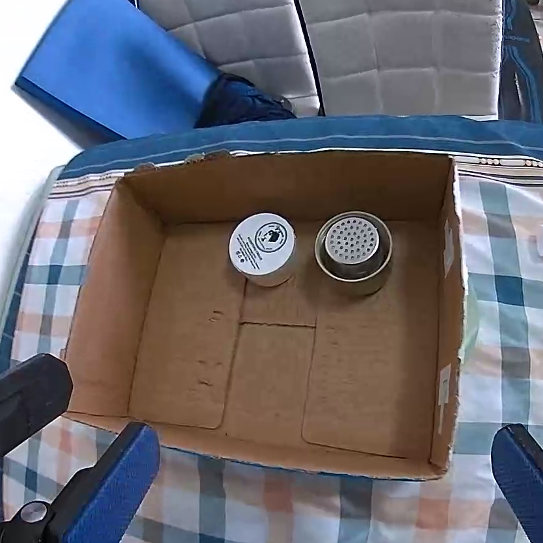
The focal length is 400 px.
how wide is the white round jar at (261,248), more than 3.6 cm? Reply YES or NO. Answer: YES.
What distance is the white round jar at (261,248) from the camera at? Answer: 39.4 cm.
